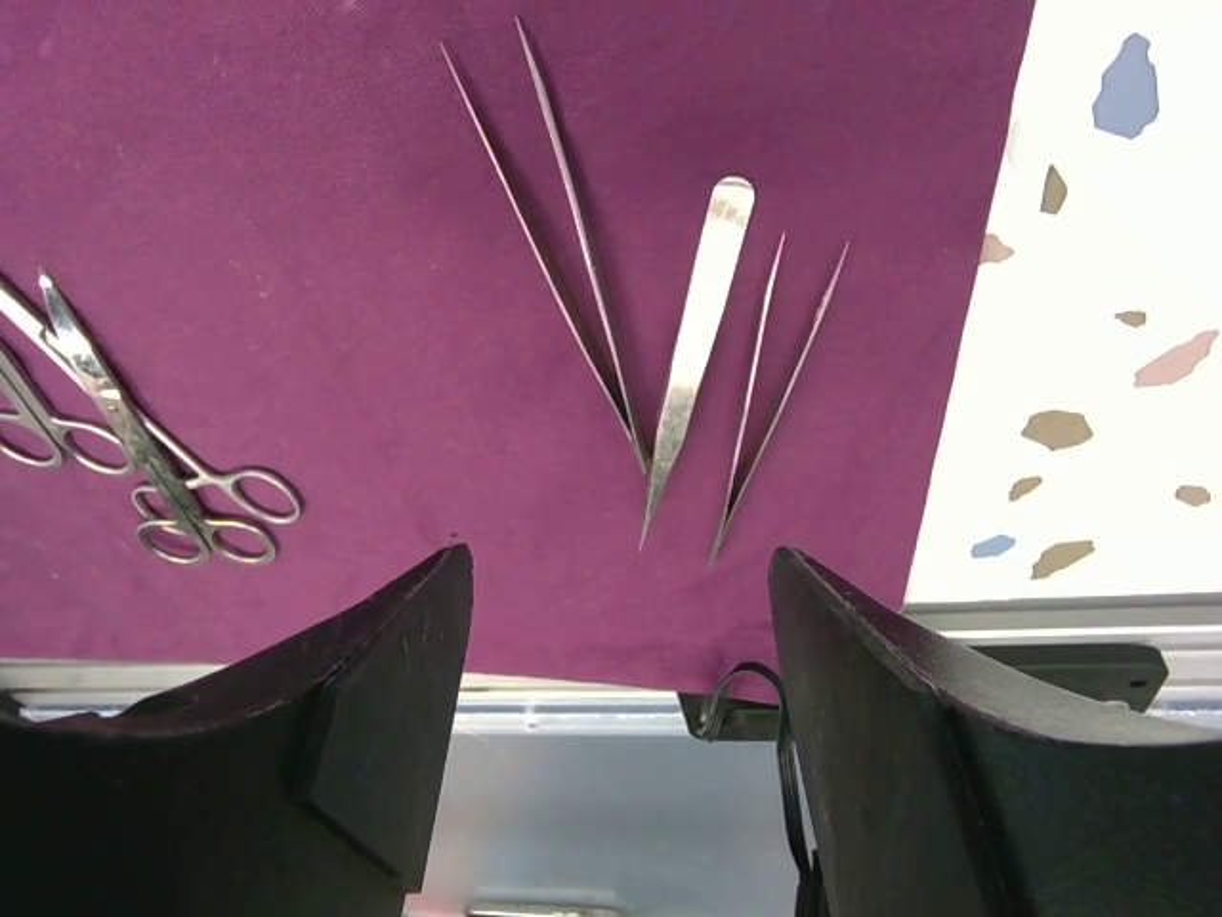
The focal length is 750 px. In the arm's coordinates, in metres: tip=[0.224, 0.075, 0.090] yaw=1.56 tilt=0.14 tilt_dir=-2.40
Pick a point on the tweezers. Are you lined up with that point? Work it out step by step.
Tweezers: at (697, 316)
Where the gripper would land: (650, 328)
Offset right in the image ≈ 0.012 m
Offset up in the image ≈ 0.006 m
Image right, in the arm's axes = (cos(yaw), sin(yaw)) = (cos(1.56), sin(1.56)) = (0.011, 1.000)
Image up, in the arm's axes = (-sin(yaw), cos(yaw)) = (-1.000, 0.011)
Move = offset right × image right + offset up × image up = 0.012 × (0.011, 1.000) + 0.006 × (-1.000, 0.011) = (-0.006, 0.012) m
Target = tip + move = (0.224, 0.075) + (-0.006, 0.012) = (0.218, 0.087) m
Length of the move = √((-0.006)² + 0.012²) = 0.013 m
Lined up (within 0.02 m)? 0.013 < 0.02, so yes
